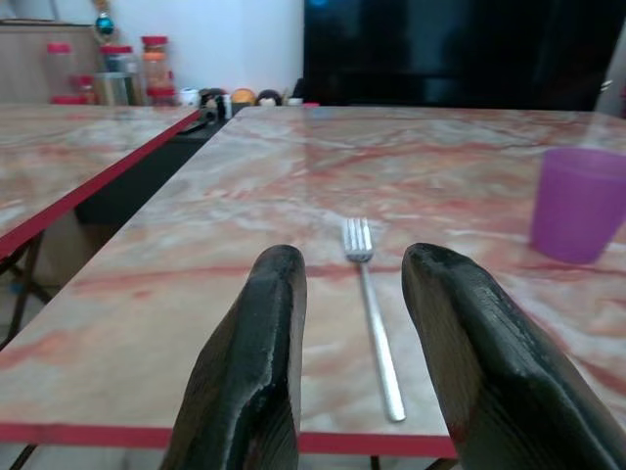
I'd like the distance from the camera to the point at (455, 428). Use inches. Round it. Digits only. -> 3
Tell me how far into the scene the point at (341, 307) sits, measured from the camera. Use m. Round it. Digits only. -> 0.28
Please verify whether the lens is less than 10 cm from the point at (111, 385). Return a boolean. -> False
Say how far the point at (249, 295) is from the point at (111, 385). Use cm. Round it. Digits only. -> 19
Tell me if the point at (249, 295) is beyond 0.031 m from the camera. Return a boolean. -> True
